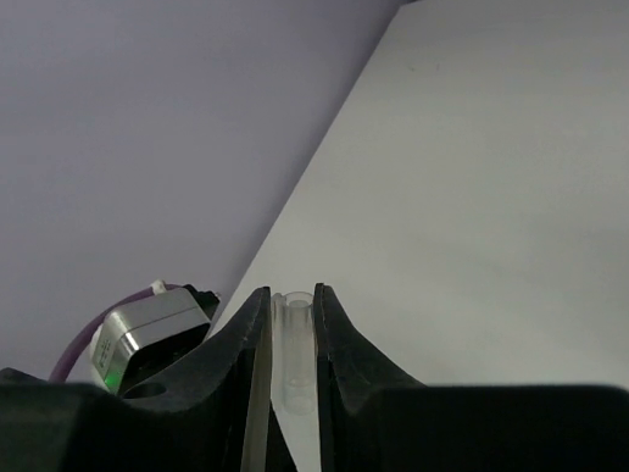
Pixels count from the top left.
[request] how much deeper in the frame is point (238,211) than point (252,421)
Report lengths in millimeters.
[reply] 652 millimeters
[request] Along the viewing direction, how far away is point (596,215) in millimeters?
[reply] 361 millimeters
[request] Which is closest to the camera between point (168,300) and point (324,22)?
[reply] point (168,300)
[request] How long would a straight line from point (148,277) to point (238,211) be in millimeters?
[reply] 164 millimeters
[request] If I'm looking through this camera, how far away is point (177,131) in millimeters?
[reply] 671 millimeters
